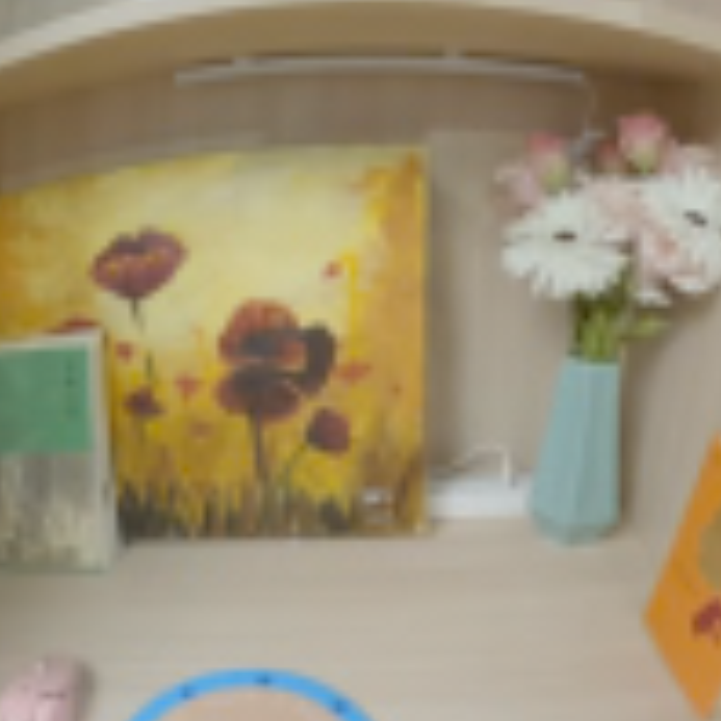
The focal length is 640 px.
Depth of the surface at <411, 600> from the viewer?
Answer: 55.4 cm.
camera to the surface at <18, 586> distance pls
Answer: 58.8 cm.
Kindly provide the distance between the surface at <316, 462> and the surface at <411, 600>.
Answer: 17.1 cm.
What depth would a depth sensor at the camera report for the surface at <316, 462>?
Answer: 64.0 cm.
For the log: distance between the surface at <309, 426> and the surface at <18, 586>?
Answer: 36.6 cm.
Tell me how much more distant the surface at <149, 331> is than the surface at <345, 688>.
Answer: 18.1 cm.
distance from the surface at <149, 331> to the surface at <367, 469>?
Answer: 26.8 cm.
